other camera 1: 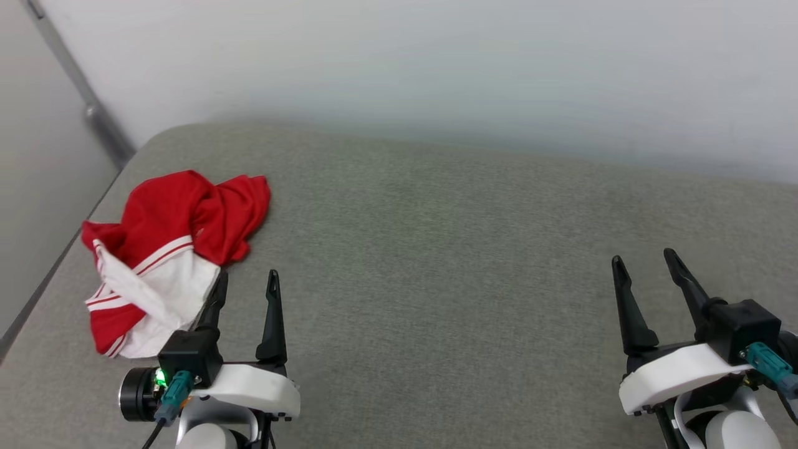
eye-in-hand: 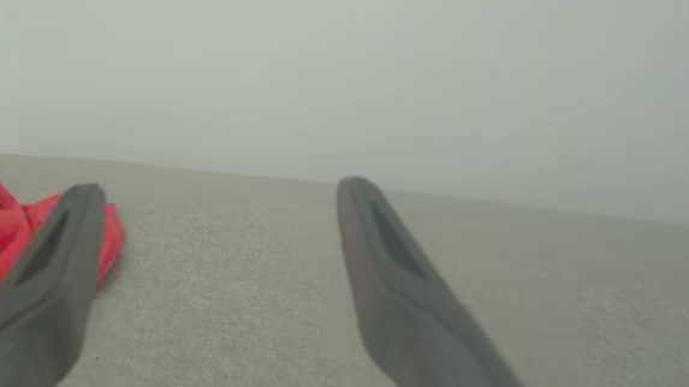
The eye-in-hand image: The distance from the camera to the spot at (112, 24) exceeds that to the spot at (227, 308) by 29 cm.
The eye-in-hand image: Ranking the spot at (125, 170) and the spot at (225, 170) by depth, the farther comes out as the spot at (225, 170).
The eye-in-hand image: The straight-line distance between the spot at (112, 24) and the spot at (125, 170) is 22 cm.
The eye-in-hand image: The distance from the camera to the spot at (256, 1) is 61 cm.
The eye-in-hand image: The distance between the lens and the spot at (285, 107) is 67 cm.
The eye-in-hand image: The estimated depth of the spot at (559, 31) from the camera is 64 cm.
